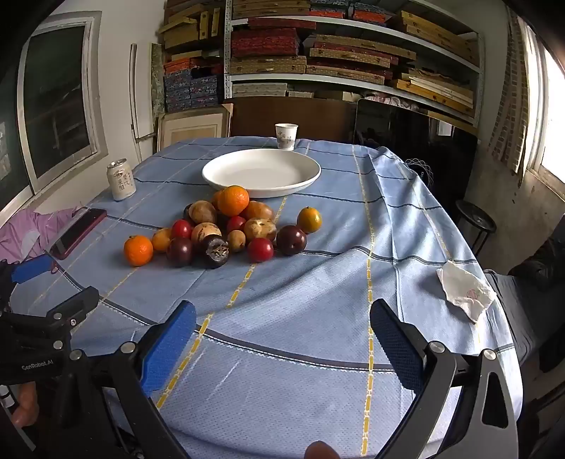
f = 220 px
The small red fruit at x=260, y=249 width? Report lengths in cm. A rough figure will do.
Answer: 3
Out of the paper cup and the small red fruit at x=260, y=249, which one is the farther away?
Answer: paper cup
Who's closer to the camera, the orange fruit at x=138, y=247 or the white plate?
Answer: orange fruit
